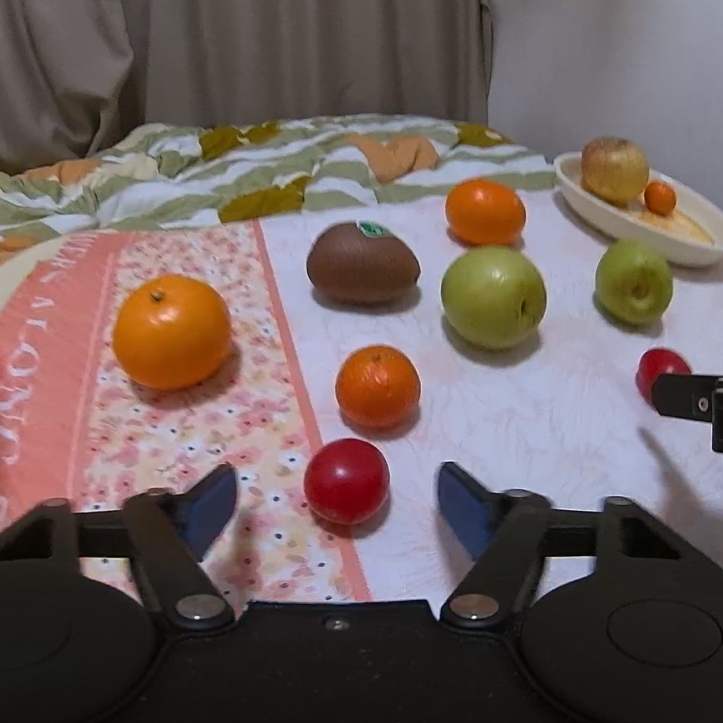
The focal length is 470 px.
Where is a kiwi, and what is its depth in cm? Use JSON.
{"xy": [363, 262], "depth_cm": 24.5}
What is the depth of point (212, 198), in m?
0.779
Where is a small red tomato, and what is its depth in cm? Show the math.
Position in the image: (346, 480)
Opposite edges: (346, 438), (346, 527)
Size in the image = 527 - 438 = 89 px
Actual size ≈ 3.3 cm
Distance from the camera = focal length · actual size / size in the image = 470 · 3.3 / 89 = 17.4 cm
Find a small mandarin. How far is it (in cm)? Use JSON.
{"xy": [377, 386], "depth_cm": 18.9}
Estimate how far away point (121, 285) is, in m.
0.289
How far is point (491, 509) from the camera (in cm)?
10.6
